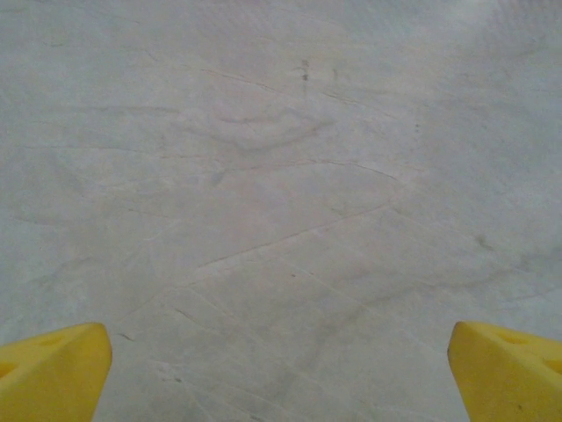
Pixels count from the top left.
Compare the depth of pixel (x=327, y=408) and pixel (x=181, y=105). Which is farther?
Looking at pixel (x=327, y=408) and pixel (x=181, y=105), the one further back is pixel (x=181, y=105).
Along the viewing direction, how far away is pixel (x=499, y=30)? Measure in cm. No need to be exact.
Pixel (x=499, y=30) has a depth from the camera of 31 cm.
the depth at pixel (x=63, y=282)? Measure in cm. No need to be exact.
The camera is separated from pixel (x=63, y=282) by 15 cm.
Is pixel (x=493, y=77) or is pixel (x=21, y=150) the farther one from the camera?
Of pixel (x=493, y=77) and pixel (x=21, y=150), the one farther from the camera is pixel (x=493, y=77).
